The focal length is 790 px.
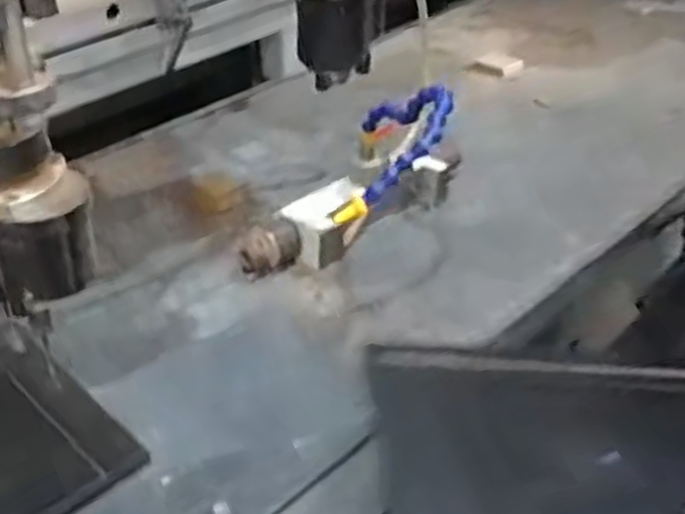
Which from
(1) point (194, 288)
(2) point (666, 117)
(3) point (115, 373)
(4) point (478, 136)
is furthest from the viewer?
(2) point (666, 117)

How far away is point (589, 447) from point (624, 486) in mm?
32

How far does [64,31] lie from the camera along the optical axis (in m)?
0.861

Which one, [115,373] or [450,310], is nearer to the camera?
[115,373]

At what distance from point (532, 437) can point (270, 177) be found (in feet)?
1.755

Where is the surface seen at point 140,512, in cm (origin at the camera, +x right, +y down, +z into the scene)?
(-14.4, 18.2, 54.3)

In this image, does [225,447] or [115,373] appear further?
[115,373]

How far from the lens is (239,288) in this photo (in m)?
0.757

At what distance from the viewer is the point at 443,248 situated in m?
0.839

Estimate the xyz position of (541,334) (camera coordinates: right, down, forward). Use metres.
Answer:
(0.233, 0.097, 1.041)

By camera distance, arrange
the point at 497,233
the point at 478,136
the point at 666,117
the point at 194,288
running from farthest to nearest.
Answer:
the point at 666,117, the point at 478,136, the point at 497,233, the point at 194,288

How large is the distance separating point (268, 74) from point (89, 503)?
2.722 feet

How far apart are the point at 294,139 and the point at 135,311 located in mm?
367

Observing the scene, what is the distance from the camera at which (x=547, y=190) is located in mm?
931

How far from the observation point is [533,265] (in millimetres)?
813

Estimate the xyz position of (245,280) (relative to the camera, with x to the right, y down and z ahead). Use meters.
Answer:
(-0.098, 0.023, 0.771)

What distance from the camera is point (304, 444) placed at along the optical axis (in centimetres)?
60.7

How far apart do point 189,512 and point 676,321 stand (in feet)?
1.578

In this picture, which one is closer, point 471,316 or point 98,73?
point 471,316

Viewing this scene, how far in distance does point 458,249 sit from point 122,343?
351 mm

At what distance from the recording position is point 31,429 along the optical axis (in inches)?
22.90

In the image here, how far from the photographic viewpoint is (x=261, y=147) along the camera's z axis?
1.004 m

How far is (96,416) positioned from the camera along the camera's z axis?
594mm
